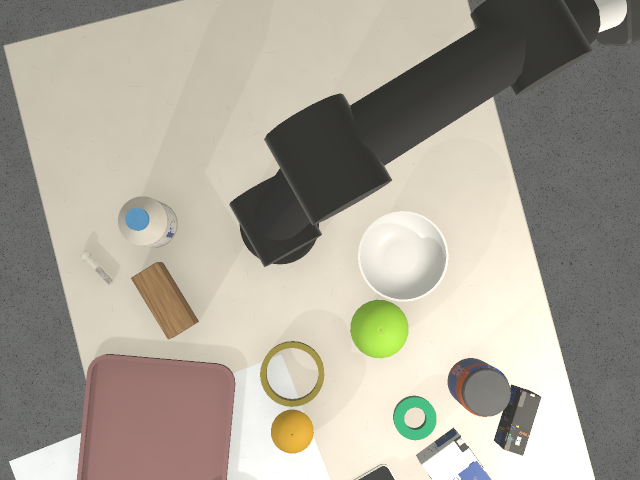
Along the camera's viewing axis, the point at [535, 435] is 138 centimetres out.
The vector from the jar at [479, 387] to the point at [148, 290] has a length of 48 centimetres.
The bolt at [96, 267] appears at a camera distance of 138 centimetres.
